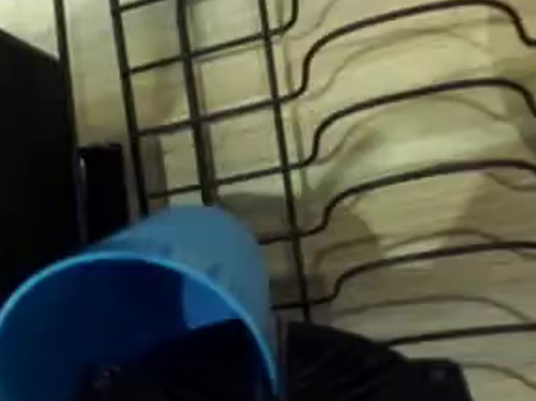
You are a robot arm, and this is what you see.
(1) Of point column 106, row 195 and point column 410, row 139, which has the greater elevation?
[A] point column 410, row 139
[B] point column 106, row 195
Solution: B
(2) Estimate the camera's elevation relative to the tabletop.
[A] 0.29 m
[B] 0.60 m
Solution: A
